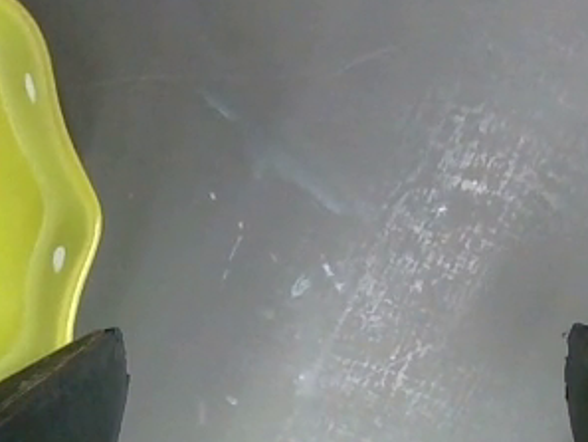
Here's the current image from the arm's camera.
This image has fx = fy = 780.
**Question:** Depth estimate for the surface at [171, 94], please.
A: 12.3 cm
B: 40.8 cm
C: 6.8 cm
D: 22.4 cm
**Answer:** D

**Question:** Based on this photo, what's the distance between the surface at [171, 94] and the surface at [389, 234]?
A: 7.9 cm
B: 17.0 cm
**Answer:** A

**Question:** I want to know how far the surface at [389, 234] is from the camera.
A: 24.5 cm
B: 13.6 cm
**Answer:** A

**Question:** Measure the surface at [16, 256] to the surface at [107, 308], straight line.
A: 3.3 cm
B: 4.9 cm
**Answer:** A

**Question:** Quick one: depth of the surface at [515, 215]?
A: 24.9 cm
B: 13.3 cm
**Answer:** A

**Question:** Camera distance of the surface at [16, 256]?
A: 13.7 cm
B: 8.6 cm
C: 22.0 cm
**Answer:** C

